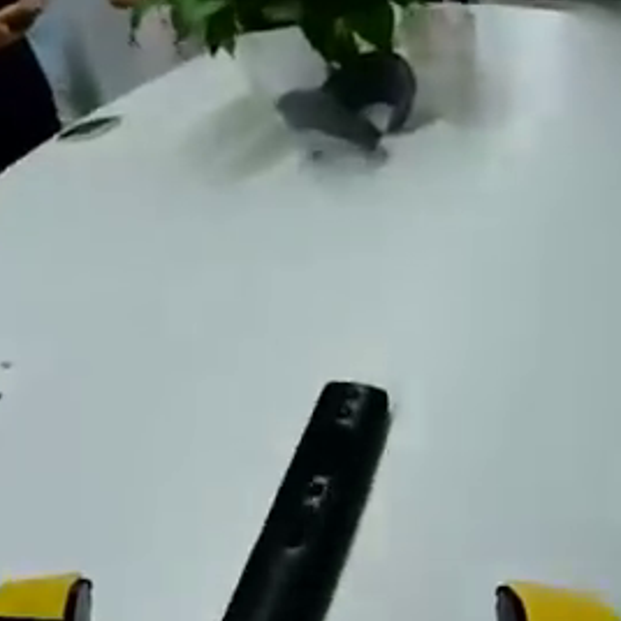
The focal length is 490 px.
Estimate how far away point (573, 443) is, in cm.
22.2
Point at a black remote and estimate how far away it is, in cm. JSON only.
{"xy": [288, 580], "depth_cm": 19.5}
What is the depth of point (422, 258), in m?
0.34
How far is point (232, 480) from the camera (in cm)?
25.0
